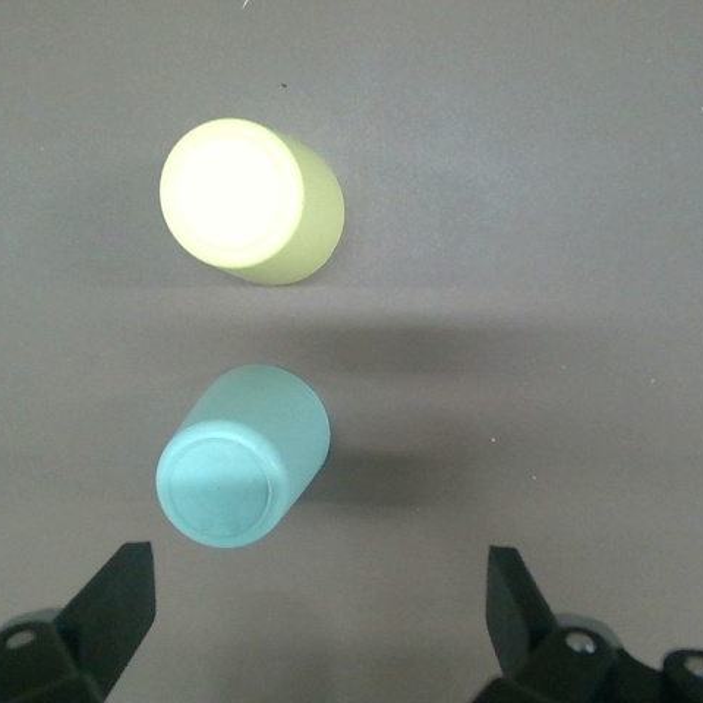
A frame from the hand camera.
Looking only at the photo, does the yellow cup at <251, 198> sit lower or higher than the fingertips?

higher

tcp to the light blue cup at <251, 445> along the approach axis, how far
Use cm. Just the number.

6.8

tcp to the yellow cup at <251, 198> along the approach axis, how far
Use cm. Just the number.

6.5

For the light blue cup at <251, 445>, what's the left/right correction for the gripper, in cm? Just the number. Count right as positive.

-3.4

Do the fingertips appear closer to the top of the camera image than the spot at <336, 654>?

yes

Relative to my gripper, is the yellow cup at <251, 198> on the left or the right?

left

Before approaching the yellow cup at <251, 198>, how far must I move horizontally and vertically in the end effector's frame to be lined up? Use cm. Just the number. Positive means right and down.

[-3.1, -11.2]

